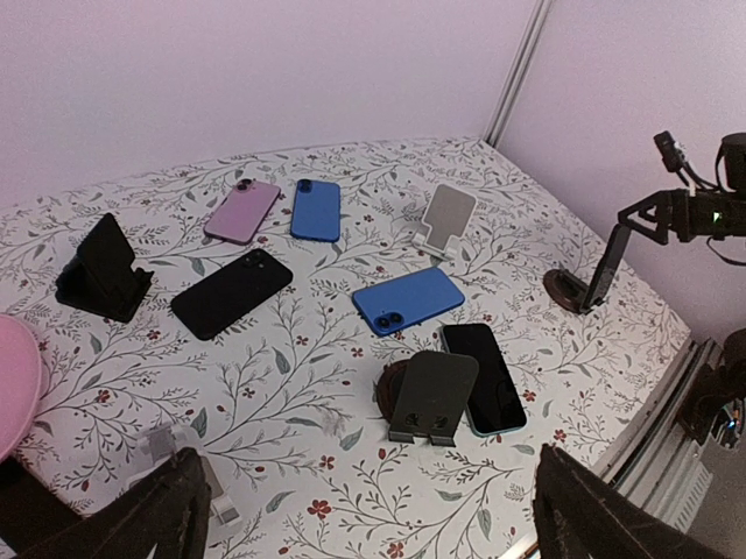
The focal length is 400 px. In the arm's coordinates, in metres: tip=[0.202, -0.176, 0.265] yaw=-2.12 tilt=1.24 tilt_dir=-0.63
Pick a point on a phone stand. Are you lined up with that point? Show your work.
Phone stand: pixel (99, 284)
Where the gripper would land if lowered vertically: (295, 551)
Offset right in the picture ≈ -0.236 m
Offset up in the picture ≈ 0.205 m
Picture right, in the arm's axes = (cos(yaw), sin(yaw)) = (cos(-2.12), sin(-2.12)) = (-0.522, -0.853)
Picture up, in the arm's axes = (-sin(yaw), cos(yaw)) = (0.853, -0.522)
Move = offset right * picture right + offset up * picture up = -0.236 * (-0.522, -0.853) + 0.205 * (0.853, -0.522) = (0.298, 0.094) m
Target = tip + move = (0.202, -0.176) + (0.298, 0.094) = (0.500, -0.082) m
Distance to move = sqrt(0.298^2 + 0.094^2) = 0.312 m
Lined up (within 0.02 m)? 0.312 >= 0.02, so no
